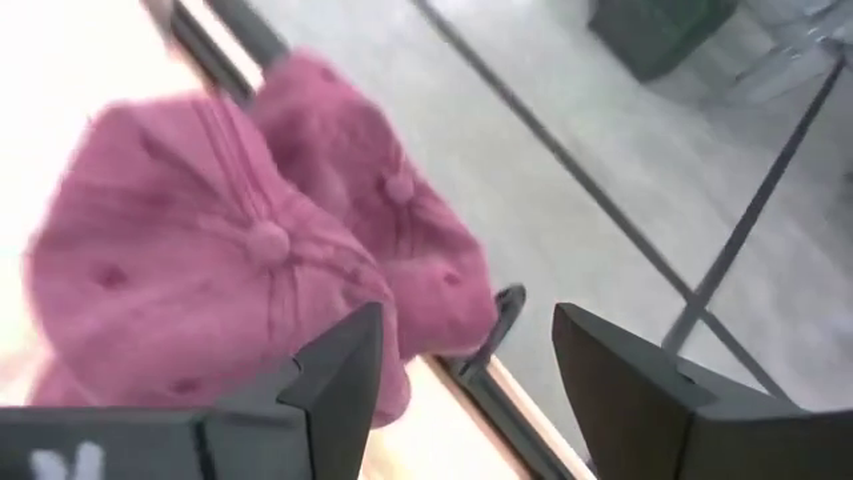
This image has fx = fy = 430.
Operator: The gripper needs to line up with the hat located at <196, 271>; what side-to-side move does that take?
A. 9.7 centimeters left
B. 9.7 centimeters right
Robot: A.
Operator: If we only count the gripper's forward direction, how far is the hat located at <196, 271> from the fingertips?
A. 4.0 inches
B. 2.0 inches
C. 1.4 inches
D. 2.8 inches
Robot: B.
